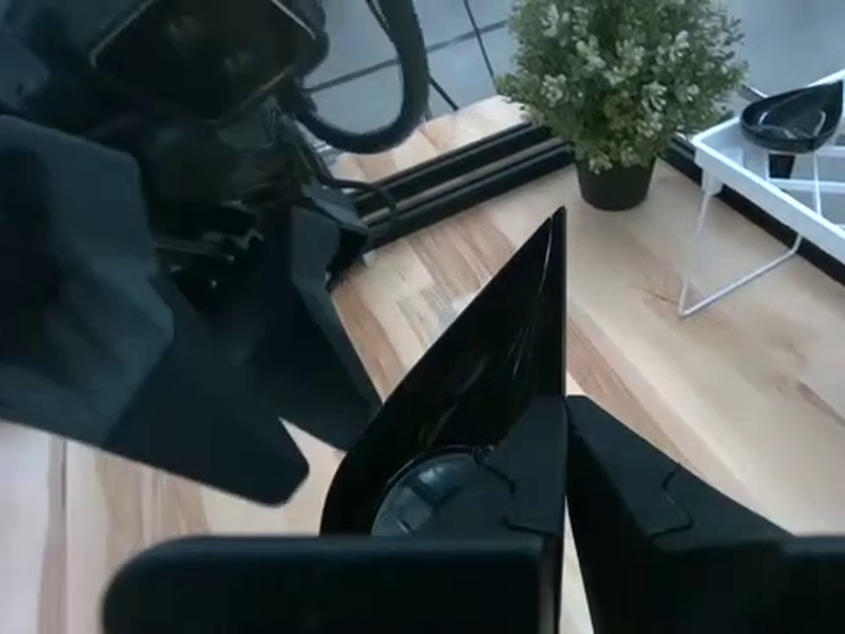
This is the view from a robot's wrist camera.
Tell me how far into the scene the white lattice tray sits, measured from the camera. ~30.0 cm
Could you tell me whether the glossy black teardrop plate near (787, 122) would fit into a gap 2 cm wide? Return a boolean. false
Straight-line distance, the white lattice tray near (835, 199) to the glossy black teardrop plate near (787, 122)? ~5.7 cm
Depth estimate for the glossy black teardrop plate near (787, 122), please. ~32.5 cm
